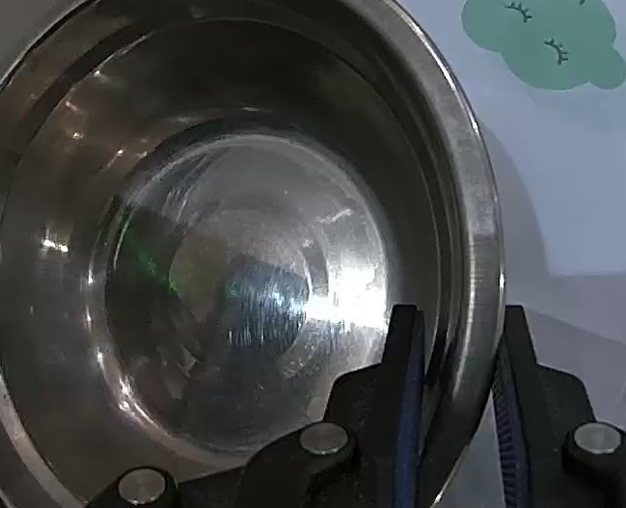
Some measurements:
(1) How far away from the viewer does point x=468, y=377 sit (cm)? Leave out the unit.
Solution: 10.5
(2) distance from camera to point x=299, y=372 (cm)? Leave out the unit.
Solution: 17.7
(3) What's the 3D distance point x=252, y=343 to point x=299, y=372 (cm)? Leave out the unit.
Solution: 1.8
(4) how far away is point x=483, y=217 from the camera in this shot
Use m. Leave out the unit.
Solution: 0.109
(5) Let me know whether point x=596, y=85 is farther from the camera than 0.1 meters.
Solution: yes
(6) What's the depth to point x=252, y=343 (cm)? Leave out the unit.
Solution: 18.3
